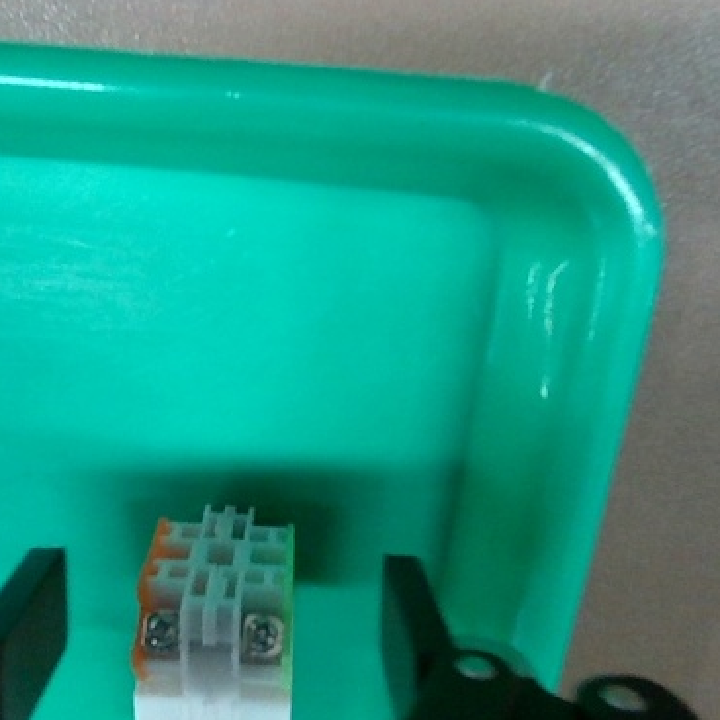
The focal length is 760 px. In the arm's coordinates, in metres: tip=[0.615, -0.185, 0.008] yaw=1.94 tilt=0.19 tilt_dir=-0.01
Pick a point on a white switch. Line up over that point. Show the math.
White switch: at (216, 625)
Going straight down, the gripper lands at: (222, 616)
Offset right in the image ≈ 0.003 m
Offset up in the image ≈ 0.016 m
Image right, in the arm's axes = (cos(yaw), sin(yaw)) = (cos(1.94), sin(1.94)) = (-0.361, 0.933)
Image up, in the arm's axes = (-sin(yaw), cos(yaw)) = (-0.933, -0.361)
Move = offset right * image right + offset up * image up = 0.003 * (-0.361, 0.933) + 0.016 * (-0.933, -0.361) = (-0.016, -0.003) m
New position = tip + move = (0.615, -0.185) + (-0.016, -0.003) = (0.599, -0.188) m
Distance to move = sqrt((-0.016)^2 + (-0.003)^2) = 0.016 m
Lined up before moving (within 0.02 m)? 0.016 < 0.02, so yes
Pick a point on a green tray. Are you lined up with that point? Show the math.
Green tray: at (227, 108)
Going straight down, the gripper lands at: (222, 616)
Offset right in the image ≈ 0.008 m
Offset up in the image ≈ 0.105 m
Image right, in the arm's axes = (cos(yaw), sin(yaw)) = (cos(1.94), sin(1.94)) = (-0.361, 0.933)
Image up, in the arm's axes = (-sin(yaw), cos(yaw)) = (-0.933, -0.361)
Move = offset right * image right + offset up * image up = 0.008 * (-0.361, 0.933) + 0.105 * (-0.933, -0.361) = (-0.101, -0.030) m
New position = tip + move = (0.615, -0.185) + (-0.101, -0.030) = (0.514, -0.215) m
Distance to move = sqrt((-0.101)^2 + (-0.030)^2) = 0.105 m
Lined up (within 0.02 m)? 0.105 >= 0.02, so no
